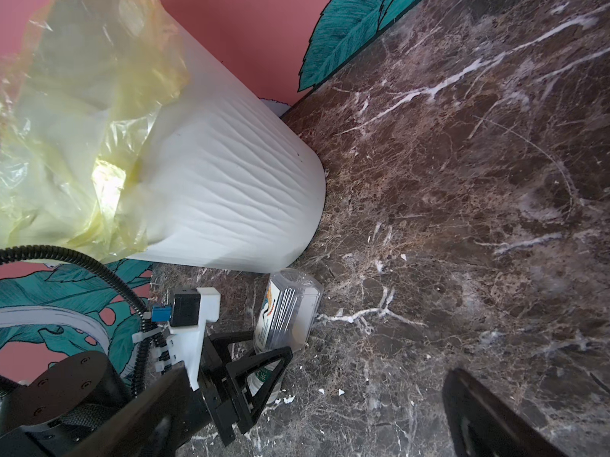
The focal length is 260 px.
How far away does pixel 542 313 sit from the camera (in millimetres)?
195

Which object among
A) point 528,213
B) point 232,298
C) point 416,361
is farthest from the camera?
point 232,298

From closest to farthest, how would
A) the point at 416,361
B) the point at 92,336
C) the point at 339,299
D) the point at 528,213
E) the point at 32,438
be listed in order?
the point at 32,438 → the point at 528,213 → the point at 416,361 → the point at 339,299 → the point at 92,336

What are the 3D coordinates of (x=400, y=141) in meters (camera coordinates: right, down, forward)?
(0.121, -0.102, 0.323)

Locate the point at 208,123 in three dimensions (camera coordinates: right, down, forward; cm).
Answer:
(-8.6, -8.8, 23.6)

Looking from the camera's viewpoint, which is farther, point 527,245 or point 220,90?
point 220,90

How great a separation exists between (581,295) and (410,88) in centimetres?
27.4

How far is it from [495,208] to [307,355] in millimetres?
266

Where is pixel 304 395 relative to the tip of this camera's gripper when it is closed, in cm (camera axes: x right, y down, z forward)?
(-0.3, 14.7, 22.9)

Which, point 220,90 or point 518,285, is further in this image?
point 220,90

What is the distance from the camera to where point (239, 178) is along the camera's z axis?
0.269 m

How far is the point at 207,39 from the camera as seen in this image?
0.432 m

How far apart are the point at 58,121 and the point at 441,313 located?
12.88 inches

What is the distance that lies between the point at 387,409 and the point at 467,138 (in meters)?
0.277

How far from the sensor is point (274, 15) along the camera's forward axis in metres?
0.409

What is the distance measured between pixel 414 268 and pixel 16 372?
831 mm

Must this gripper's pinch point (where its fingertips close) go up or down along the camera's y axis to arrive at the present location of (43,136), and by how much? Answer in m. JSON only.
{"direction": "up", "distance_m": 0.106}

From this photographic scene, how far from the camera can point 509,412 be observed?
0.210 feet

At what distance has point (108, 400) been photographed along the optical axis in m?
0.202

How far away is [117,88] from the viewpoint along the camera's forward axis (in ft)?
0.599

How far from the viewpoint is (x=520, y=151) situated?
0.234m

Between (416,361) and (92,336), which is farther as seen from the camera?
(92,336)

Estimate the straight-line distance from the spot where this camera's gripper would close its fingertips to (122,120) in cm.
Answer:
20.0

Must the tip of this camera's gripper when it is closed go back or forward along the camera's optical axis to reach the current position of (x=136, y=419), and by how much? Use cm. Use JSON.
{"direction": "back", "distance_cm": 2.3}

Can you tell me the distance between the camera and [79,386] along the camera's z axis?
0.195 m

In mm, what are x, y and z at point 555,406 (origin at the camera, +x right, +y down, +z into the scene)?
(185, 123, 177)

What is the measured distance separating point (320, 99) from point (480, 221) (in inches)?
12.73
